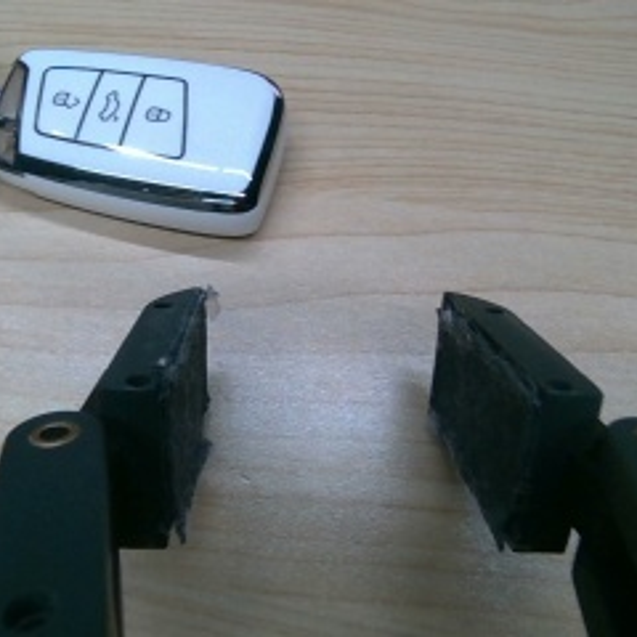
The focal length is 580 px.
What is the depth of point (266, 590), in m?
0.094
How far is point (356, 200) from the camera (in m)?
0.135
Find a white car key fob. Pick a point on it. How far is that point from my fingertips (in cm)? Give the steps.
Where the fingertips would meet: pixel (320, 351), depth ≈ 11.2 cm
White car key fob: pixel (141, 139), depth ≈ 12.2 cm
Ahead = object depth − fingertip depth = 12.2 − 11.2 = 1.0 cm
Right of the fingertips ≈ -3.7 cm
Down from the fingertips ≈ -4.4 cm
Total distance = √(ahead² + right² + down²) = √(1.0² + (-3.7)² + (-4.4)²) = 5.8 cm
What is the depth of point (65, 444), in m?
0.064
